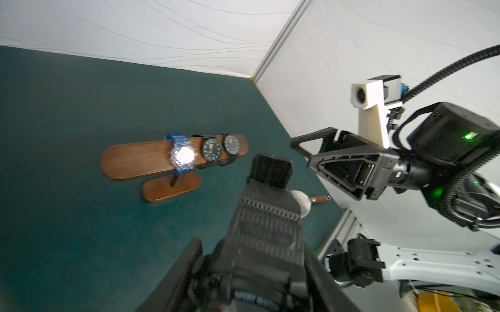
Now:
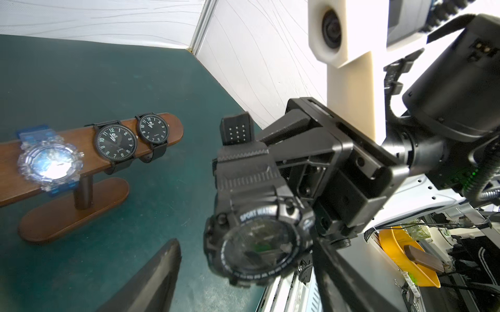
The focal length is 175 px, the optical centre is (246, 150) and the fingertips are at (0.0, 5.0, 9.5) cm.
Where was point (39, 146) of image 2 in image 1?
[181, 145]
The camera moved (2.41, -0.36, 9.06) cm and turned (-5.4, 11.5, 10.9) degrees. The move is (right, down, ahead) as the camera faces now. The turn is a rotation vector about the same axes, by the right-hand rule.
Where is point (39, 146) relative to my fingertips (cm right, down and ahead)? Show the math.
In image 1: (181, 145)
Lens distortion: small
With the camera's turn undone = (181, 145) rotated by (5.4, -11.5, -10.9) degrees = (136, 144)
Disparity in x = 136 - 39 = 97 px
Pixels from centre = 136 - 246 = -110 px
Depth = (focal length * move right - pixels from centre * move ahead) / disparity = (175 * 2.41 - (-110) * 9.06) / 97 = (421.75 - (-996.6)) / 97 = 1418.35 / 97 = 14.6 cm
Right of the camera = (x - centre x) * depth / focal length = (39 - 246) * 14.6 / 175 = -17.3 cm
Down from the camera = (y - centre y) * depth / focal length = (146 - 150) * 14.6 / 175 = -0.3 cm
From the fingertips = (right, down, depth) - fingertips = (-17.3, -0.3, 14.6) - (0.0, 5.0, 9.5) = (-17.3, -5.3, 5.1) cm
Between the fingers? no
